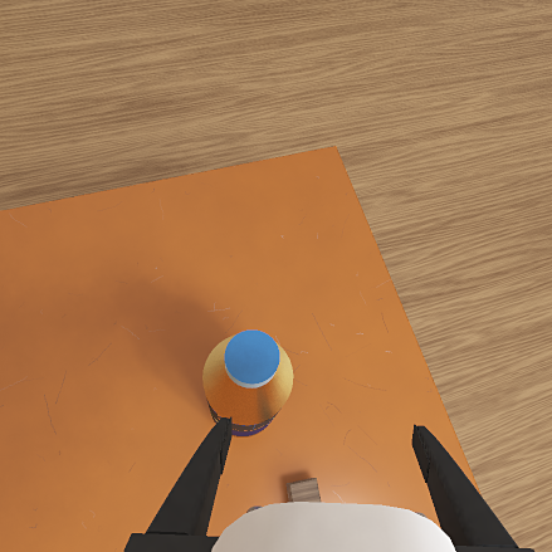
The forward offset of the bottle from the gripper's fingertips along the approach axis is 3.4 inches.
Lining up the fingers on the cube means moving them 0.3 inches to the left and 6.7 inches down.
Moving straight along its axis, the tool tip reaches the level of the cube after 6.9 inches.
